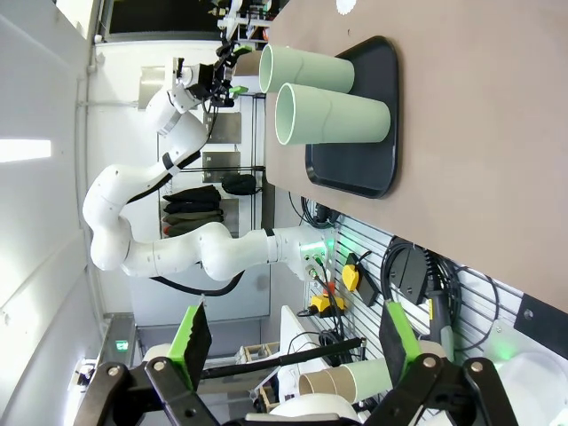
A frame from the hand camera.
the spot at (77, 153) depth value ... 349.0 cm.
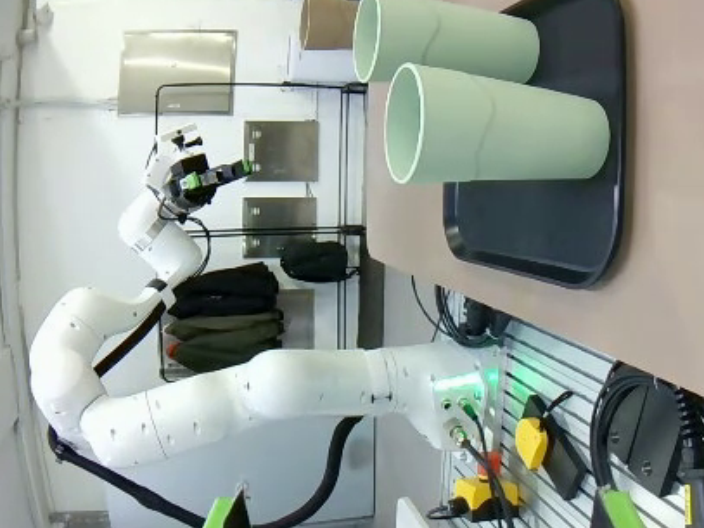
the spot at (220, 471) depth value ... 409.1 cm.
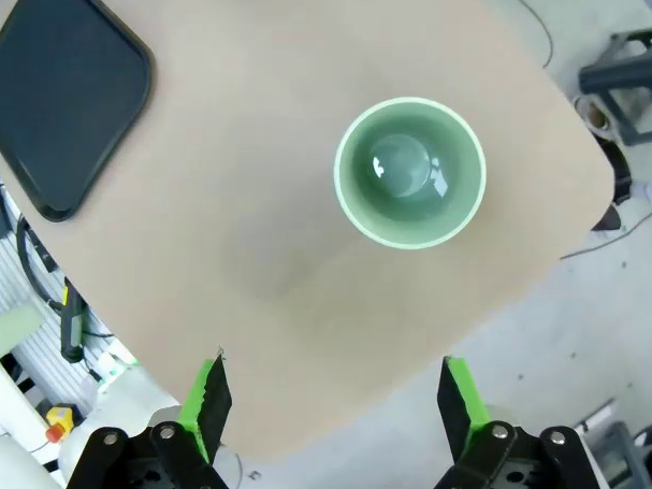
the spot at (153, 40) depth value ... 37.1 cm.
